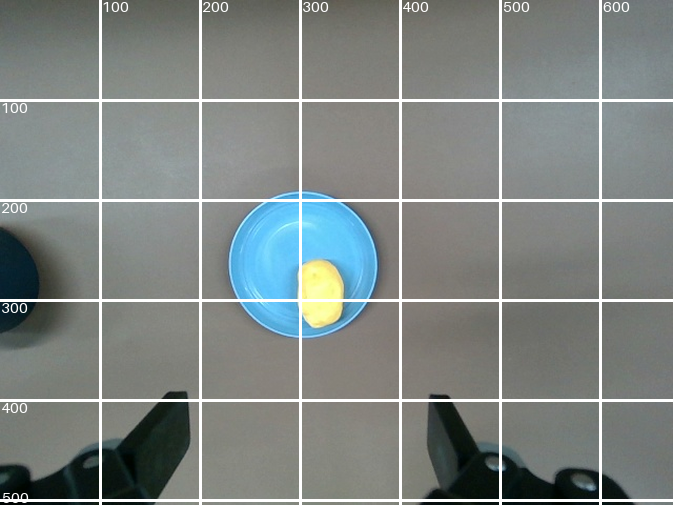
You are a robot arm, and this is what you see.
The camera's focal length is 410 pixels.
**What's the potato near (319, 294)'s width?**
6.0 centimetres

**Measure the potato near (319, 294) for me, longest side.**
9.0 centimetres

